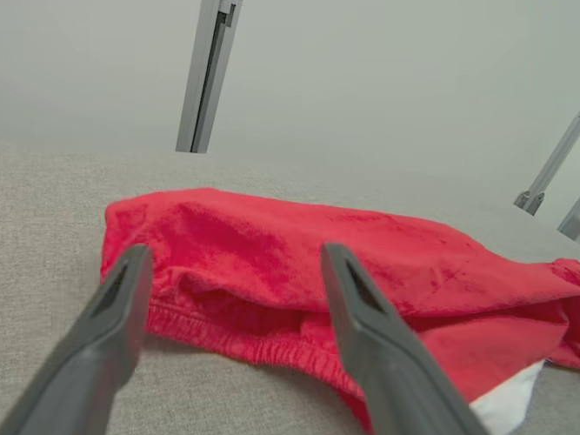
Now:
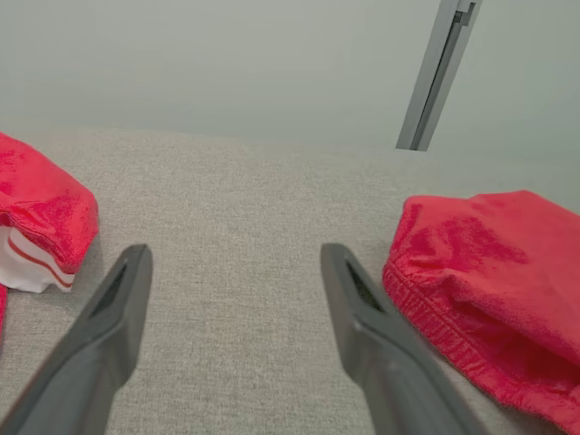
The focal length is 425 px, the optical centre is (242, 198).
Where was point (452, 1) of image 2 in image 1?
[213, 2]
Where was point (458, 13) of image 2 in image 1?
[221, 14]
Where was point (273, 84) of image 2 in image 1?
[25, 77]
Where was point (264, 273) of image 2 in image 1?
out of view
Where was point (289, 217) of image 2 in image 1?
out of view
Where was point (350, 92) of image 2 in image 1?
[118, 89]
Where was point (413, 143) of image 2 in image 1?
[191, 144]
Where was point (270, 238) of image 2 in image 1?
out of view
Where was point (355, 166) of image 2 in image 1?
[80, 171]
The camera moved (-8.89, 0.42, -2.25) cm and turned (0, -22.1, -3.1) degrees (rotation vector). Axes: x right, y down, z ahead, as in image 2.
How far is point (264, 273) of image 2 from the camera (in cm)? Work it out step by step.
Same point in image 1: out of view, so can't triangulate
Depth by eye ≈ 25.0 cm
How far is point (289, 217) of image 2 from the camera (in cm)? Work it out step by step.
Same point in image 1: out of view, so can't triangulate
Depth by eye ≈ 29.6 cm
